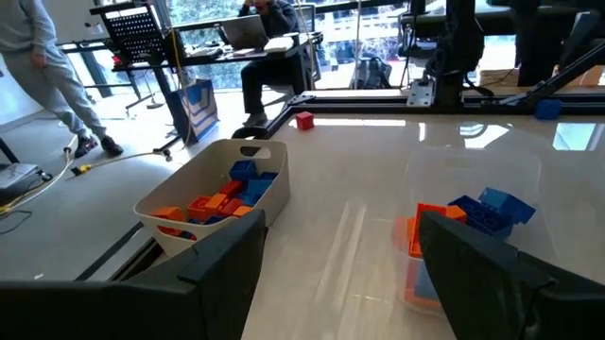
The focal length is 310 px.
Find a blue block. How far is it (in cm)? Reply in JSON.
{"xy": [501, 201], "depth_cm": 33.1}
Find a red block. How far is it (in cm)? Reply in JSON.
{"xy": [305, 124], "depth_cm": 68.3}
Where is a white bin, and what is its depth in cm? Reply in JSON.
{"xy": [198, 179], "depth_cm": 47.1}
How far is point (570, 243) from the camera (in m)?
0.337
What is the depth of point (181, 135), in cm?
296.8
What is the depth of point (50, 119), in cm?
416.8
